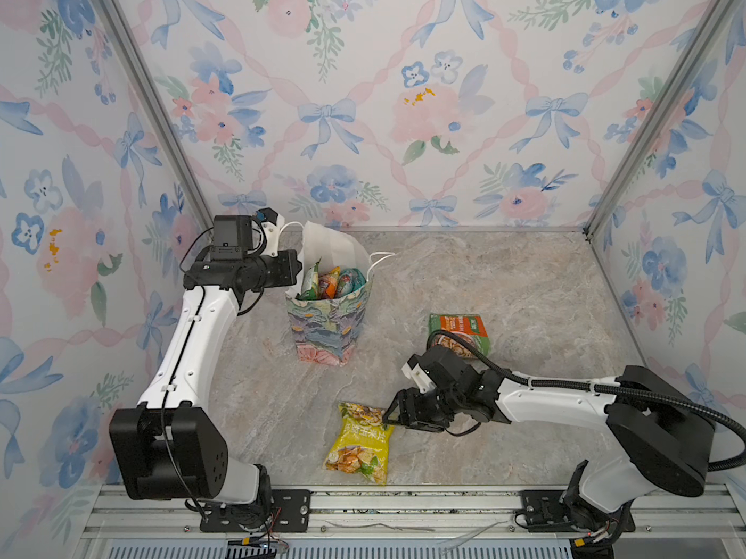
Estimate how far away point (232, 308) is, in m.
0.555
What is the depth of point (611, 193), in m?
1.132
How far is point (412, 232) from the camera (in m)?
1.226
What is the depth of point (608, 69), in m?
0.899
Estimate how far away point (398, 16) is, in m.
0.829
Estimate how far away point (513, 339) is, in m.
0.994
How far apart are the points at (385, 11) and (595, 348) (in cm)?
90.5
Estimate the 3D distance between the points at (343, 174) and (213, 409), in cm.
68.4
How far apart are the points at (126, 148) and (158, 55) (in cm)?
21.6
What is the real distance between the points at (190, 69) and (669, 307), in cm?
123.5
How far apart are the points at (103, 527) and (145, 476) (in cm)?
48.5
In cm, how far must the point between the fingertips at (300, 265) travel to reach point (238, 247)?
21.8
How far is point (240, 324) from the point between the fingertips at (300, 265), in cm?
30.9
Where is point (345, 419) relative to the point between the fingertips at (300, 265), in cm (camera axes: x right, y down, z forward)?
9.5, 31.8, -1.2
